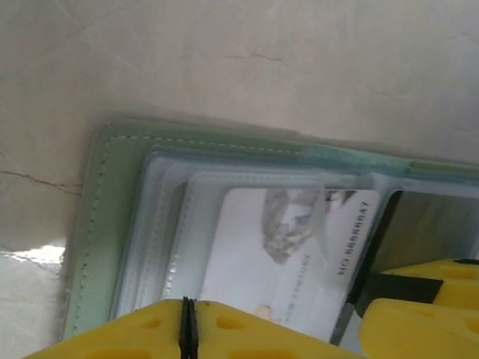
Question: How much further along its pointing direction must the tool tip go to reach the level of the card holder @ x=96, y=224? Reply in plain English.
Answer: Still 19 mm.

Question: Give the horizontal offset in the image from the fingertips to the pale card @ x=281, y=247. Reply in plain English.
Answer: For the pale card @ x=281, y=247: 26 mm to the right.

Question: Determine how far the end effector tips are from the dark card @ x=429, y=224. Reply in plain English.
Answer: The dark card @ x=429, y=224 is 97 mm away.

Question: Need depth of the pale card @ x=281, y=247 from the camera. Reply in plain English.
Answer: Roughly 121 mm.

Question: Determine whether the card holder @ x=96, y=224 is positioned to the right of the gripper in the frame. (yes/no)
Answer: no

Question: in gripper-cam coordinates, is the card holder @ x=96, y=224 an up move or a down move? Reply in plain English.
Answer: Up, toward the card holder @ x=96, y=224.

